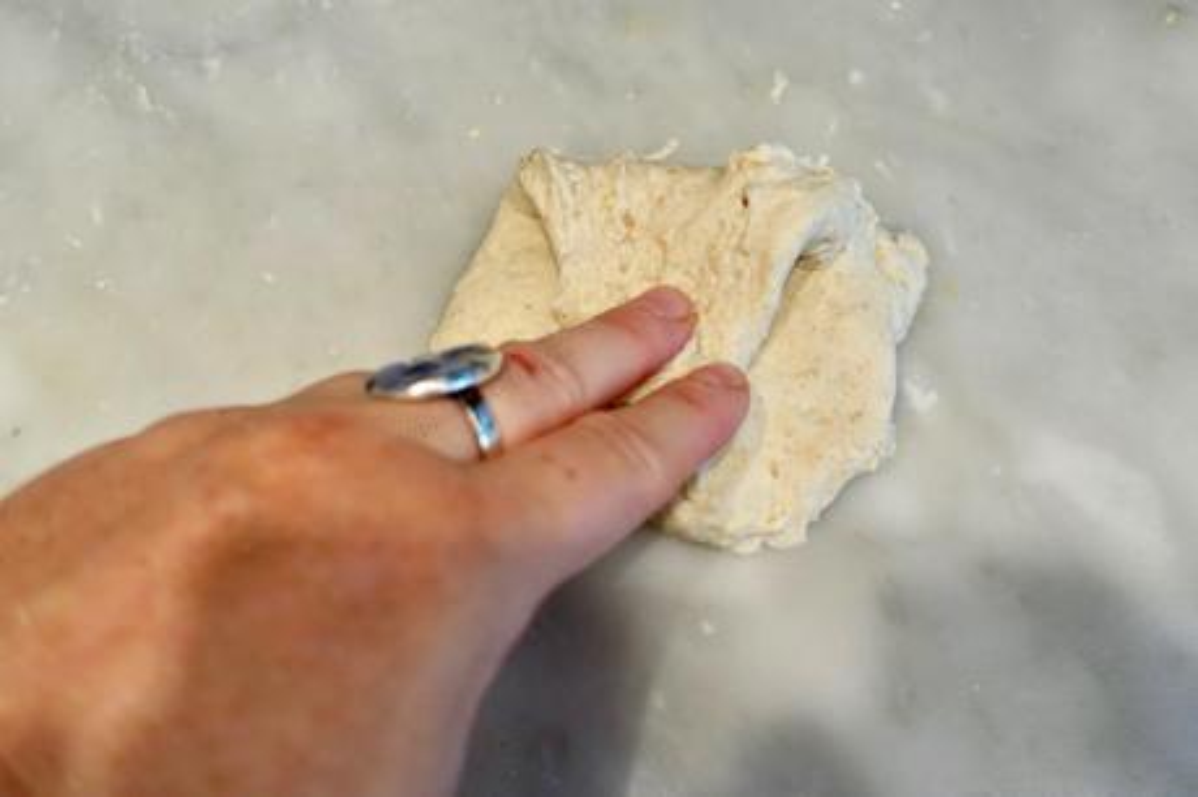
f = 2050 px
How far should the jaws open to grab the sourdough dough at (751, 308)? Tell me briefly. -> 94 millimetres or so.
